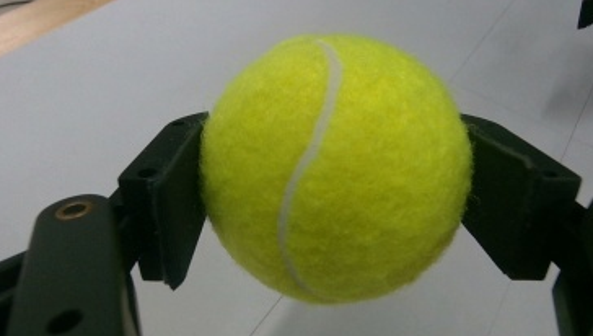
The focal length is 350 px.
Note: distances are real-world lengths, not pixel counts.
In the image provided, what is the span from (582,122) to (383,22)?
17.9 centimetres

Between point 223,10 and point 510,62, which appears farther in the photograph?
point 223,10

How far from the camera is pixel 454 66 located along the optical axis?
0.29 metres

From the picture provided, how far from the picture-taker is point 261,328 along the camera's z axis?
0.543ft

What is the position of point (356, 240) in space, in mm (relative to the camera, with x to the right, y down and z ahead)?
(13, 16, 76)

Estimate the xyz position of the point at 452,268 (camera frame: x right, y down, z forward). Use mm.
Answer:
(83, 53, 185)

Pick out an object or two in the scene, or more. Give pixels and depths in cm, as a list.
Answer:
- ball (331, 168): 7.3 cm

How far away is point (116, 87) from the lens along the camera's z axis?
26.0 centimetres

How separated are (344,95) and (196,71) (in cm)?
22.6

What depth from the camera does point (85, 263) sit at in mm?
60

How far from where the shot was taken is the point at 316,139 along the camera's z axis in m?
0.07

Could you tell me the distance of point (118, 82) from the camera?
263 mm

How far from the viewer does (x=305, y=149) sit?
2.90 inches

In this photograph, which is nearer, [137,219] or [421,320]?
[137,219]

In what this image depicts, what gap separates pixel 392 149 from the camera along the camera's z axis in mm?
74

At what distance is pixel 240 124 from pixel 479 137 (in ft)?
0.20

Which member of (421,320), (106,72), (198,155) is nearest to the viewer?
(198,155)

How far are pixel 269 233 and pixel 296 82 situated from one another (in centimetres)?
3.4
